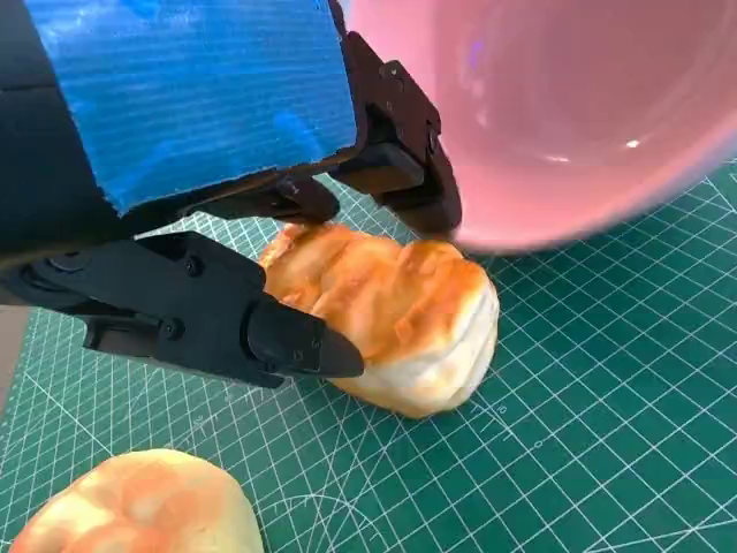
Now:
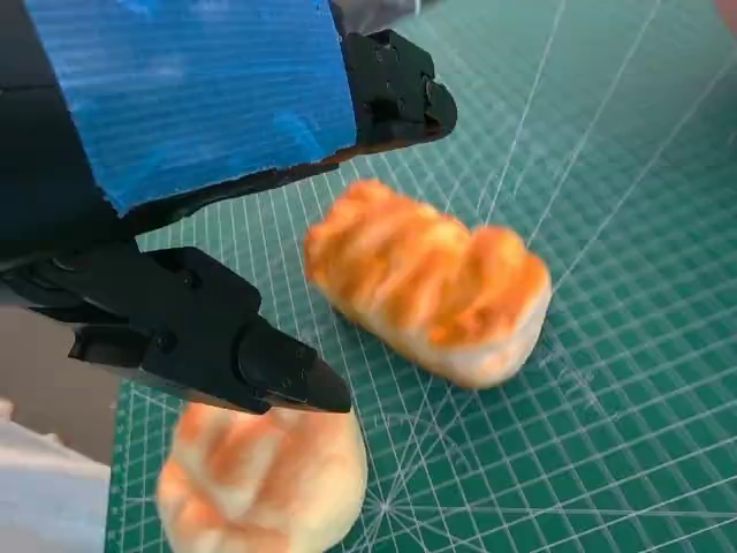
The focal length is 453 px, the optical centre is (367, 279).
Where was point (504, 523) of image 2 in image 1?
out of view
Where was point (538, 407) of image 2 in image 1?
[478, 438]
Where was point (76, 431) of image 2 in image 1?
out of view
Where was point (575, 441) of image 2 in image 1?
[524, 463]
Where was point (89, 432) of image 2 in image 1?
out of view
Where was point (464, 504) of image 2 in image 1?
out of view
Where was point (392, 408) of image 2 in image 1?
[320, 473]
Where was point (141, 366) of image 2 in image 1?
on the gripper
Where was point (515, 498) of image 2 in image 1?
[468, 550]
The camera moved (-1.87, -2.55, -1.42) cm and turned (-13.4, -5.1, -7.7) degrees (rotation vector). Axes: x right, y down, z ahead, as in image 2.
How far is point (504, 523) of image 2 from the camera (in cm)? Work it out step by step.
Same point in image 1: out of view, so can't triangulate
Depth by eye ~ 15.2 cm
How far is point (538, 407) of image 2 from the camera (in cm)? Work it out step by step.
Same point in image 1: (478, 438)
Lens distortion: small
Corrected for the turn = (478, 438) rotated by (13.4, 5.1, 7.7) degrees = (499, 344)
Shift in y = 344 - 407 = -63 px
Pixels from centre = 344 - 279 = 65 px
Depth = (focal length * move down - pixels from centre * move ahead) / shift = (453 * (-2.55) - 65 * (-1.42)) / (-63) = (-1155.15 - (-92.3)) / (-63) = -1062.85 / (-63) = 16.9 cm
